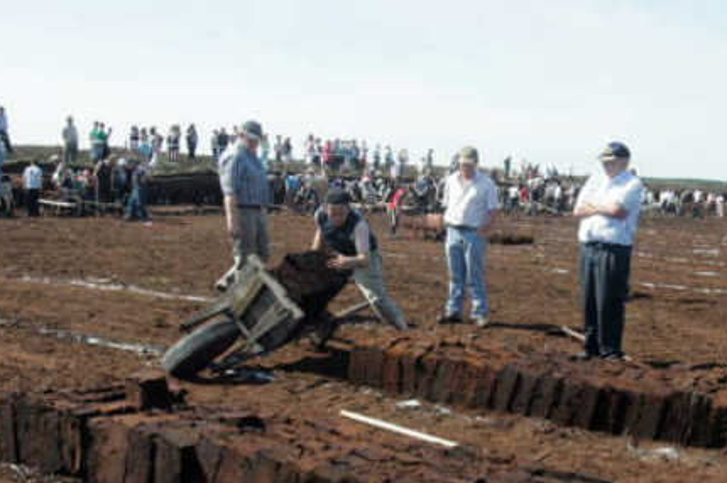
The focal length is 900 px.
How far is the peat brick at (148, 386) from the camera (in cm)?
557.0
